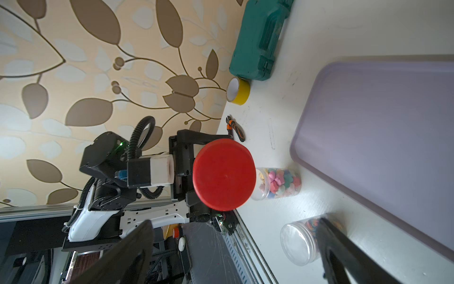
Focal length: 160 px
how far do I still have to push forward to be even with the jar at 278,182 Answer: 19.9 cm
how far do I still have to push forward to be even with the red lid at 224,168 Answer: 6.4 cm
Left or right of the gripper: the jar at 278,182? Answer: right
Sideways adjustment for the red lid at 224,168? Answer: left by 0.7 cm
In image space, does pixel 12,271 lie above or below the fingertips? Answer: below
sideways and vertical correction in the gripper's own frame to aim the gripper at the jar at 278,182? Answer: right by 9.7 cm and down by 13.8 cm
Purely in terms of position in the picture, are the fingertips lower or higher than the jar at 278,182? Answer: lower
